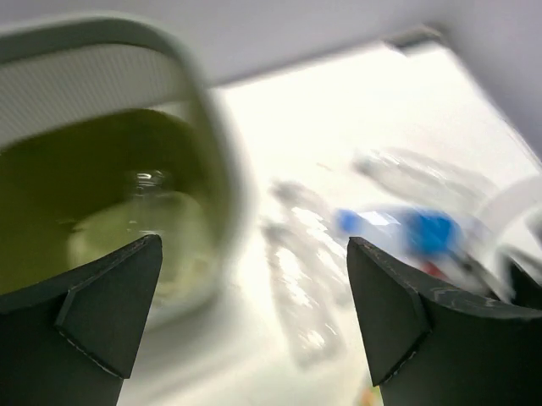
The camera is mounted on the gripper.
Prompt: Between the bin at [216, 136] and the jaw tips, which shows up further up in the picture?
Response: the bin at [216, 136]

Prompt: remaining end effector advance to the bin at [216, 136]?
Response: approx. 0.131 metres

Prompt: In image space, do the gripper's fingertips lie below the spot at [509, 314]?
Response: no

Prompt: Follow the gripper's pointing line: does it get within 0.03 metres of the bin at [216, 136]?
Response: no

